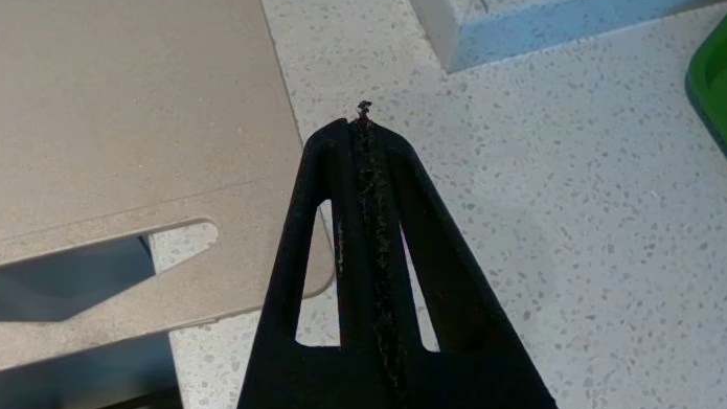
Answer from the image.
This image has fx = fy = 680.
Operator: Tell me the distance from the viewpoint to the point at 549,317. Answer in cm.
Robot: 32.2 cm
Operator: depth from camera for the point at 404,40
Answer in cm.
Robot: 38.4 cm
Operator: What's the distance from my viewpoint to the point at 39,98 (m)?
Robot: 0.349 m
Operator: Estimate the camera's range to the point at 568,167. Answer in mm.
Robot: 358 mm
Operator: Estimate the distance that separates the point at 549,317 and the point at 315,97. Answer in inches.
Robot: 6.3 in
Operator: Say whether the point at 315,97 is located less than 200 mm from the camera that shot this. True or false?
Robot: false
